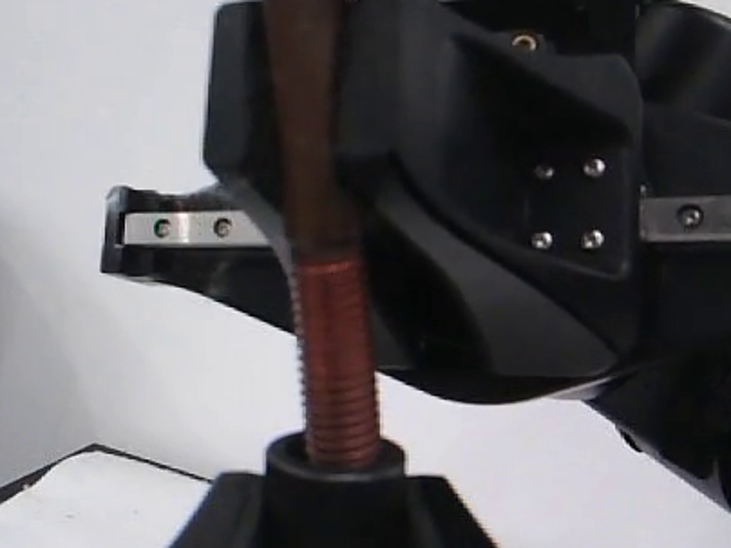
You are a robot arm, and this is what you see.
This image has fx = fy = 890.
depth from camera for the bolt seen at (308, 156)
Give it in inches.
3.9 in
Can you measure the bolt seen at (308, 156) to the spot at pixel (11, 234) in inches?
31.4 in
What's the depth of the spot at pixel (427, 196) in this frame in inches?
4.1 in
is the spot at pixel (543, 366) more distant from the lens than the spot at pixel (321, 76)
yes
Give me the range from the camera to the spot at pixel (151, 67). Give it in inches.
29.6 in
